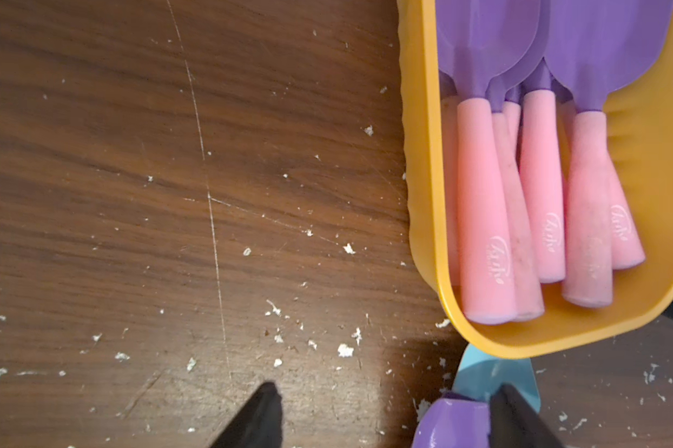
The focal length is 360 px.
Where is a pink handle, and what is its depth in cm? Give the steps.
Location: (488, 279)
Edge pixels: (458, 213), (506, 209)
Size in the image = √((506 − 458)² + (213 − 209)²) = 48 px
True size ≈ 2.5 cm
Distance from the camera = focal length × true size ÷ size in the image = 360 × 2.5 ÷ 48 = 18.8 cm
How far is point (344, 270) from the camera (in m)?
0.22
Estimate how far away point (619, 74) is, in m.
0.22
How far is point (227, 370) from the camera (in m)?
0.20
